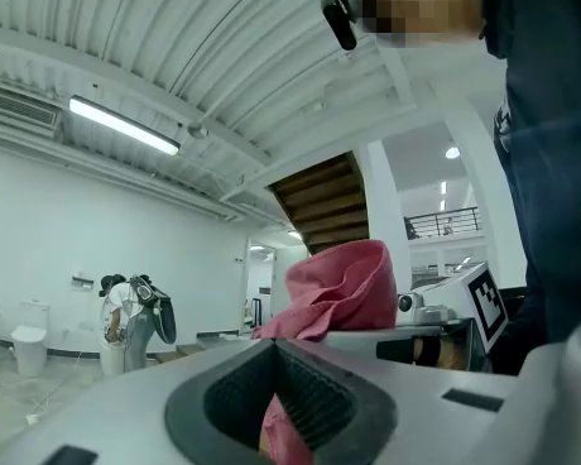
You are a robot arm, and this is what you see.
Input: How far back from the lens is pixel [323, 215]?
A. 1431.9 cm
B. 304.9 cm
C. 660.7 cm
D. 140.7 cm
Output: B.
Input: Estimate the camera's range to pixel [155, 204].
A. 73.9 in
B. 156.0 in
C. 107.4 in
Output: C.
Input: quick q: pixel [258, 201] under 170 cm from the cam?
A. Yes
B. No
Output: B.
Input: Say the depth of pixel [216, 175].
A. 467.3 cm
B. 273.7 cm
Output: B.
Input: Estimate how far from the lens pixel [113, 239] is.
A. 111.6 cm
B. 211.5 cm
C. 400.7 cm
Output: B.
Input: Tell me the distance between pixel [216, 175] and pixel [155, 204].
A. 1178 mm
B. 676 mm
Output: A.
